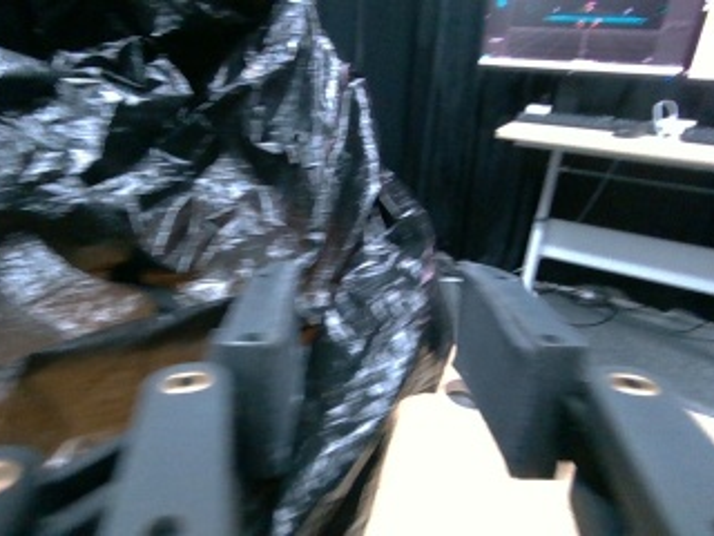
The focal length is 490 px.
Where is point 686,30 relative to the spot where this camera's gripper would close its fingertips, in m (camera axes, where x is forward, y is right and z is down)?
(1.308, 0.937, -0.688)

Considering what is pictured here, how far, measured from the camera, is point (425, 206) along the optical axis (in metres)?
2.250

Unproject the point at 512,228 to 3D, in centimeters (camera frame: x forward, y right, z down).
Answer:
(199.4, 62.6, -15.9)

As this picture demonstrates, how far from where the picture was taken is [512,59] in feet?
5.383

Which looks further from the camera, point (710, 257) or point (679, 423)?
point (710, 257)

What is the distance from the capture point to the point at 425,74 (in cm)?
202.3

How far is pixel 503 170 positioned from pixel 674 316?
0.854 m

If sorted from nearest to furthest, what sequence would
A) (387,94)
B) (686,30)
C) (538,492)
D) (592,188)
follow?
(538,492) → (686,30) → (592,188) → (387,94)

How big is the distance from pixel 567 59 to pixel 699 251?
74.8 centimetres

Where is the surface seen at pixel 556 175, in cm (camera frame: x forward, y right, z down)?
(168.0, 67.9, -31.6)

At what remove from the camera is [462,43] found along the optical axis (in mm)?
1932

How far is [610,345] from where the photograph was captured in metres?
1.709

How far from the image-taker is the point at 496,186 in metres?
2.012

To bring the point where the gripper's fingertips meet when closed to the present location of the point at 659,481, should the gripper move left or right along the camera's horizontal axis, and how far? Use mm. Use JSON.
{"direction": "right", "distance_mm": 29}

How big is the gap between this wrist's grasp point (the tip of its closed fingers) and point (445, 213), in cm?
217.6

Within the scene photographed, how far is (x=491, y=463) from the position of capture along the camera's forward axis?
427 millimetres

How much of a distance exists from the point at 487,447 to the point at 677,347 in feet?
5.278

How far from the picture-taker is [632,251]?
5.526 ft

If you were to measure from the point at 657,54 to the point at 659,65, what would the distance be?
0.108ft

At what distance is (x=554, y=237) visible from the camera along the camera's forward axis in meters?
1.787

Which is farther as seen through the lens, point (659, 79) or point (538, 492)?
point (659, 79)

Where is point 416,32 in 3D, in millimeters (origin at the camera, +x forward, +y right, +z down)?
(1948, 235, -944)

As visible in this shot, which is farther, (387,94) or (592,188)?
(387,94)

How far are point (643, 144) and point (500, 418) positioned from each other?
1497 mm

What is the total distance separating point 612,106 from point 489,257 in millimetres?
725

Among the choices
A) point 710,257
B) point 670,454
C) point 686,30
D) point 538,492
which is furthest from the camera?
point 710,257

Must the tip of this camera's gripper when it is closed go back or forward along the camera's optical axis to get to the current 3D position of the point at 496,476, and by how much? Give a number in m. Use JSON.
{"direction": "forward", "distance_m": 0.302}
